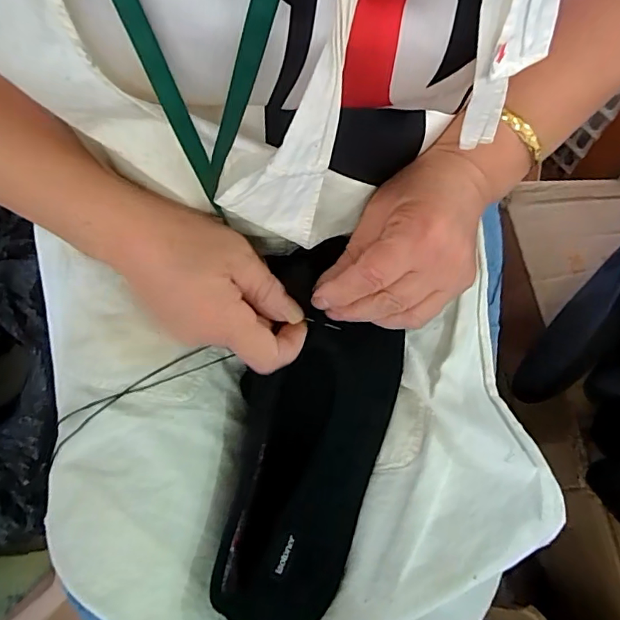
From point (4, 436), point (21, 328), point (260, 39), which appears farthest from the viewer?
point (21, 328)

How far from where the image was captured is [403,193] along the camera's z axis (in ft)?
0.96

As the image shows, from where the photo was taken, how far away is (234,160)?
0.872 ft

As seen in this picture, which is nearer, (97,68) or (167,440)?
(97,68)

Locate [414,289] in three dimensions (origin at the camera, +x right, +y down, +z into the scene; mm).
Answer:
(61, -12, 288)

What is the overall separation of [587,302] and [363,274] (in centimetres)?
32.5

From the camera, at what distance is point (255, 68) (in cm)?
19.6

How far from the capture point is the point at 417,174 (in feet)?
0.97

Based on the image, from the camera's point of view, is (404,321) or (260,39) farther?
(404,321)

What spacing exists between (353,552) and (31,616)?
18.71 inches

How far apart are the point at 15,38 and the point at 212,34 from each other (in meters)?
0.07

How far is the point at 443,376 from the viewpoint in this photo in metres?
0.33

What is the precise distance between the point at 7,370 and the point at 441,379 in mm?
597

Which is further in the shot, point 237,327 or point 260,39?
point 237,327

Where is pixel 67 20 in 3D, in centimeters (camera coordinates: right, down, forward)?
(-8.7, -10.5, 18.1)

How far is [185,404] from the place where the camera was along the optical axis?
13.05 inches

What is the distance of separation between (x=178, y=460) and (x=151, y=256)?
12.8 cm

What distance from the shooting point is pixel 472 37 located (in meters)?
0.18

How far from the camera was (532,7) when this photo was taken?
17.8cm

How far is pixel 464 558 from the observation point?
0.954ft

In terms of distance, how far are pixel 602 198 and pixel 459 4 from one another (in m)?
0.53

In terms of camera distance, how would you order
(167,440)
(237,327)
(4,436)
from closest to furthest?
(237,327)
(167,440)
(4,436)

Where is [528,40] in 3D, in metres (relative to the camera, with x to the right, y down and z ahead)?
(0.086, -0.105, 0.190)
